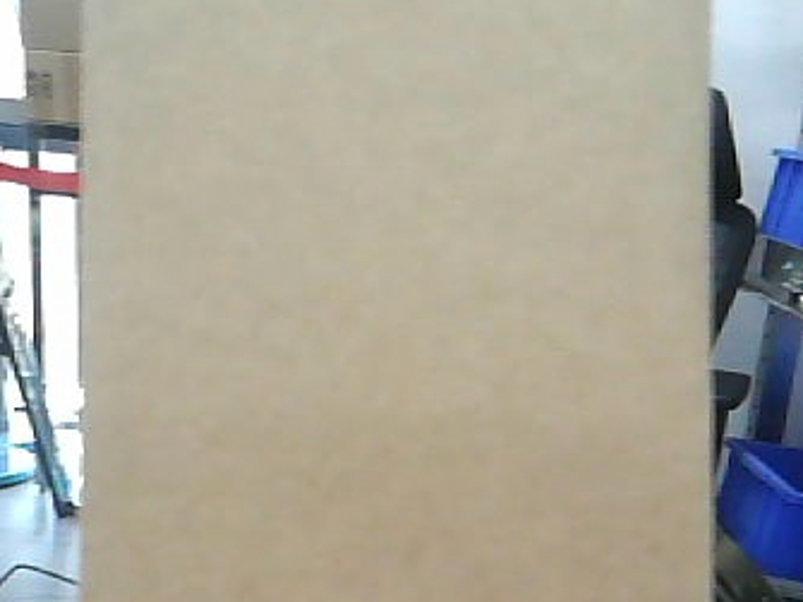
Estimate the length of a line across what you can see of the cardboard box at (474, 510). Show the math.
Physical size ~ 4.4 cm
Endpoints: (82, 510), (710, 510)
Size in pixels = 710 - 82 = 628 px
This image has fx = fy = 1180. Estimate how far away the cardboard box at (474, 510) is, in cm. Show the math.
Distance = focal length * physical size / size in pixels = 1180 * 4.4 / 628 = 8.3 cm
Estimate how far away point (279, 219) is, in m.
0.08
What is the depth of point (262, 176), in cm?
8.3
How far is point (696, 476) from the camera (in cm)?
8.3
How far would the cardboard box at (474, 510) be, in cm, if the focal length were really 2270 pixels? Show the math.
Distance = focal length * physical size / size in pixels = 2270 * 4.4 / 628 = 15.9 cm
